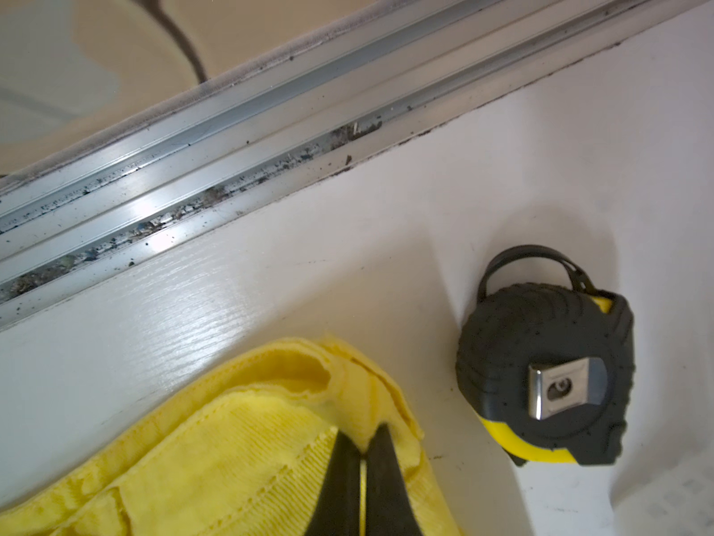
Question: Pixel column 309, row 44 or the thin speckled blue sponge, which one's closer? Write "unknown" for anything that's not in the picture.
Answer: unknown

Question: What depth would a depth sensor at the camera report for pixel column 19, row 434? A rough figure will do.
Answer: around 15 cm

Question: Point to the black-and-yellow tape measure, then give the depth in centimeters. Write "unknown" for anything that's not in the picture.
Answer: column 546, row 370, 11 cm

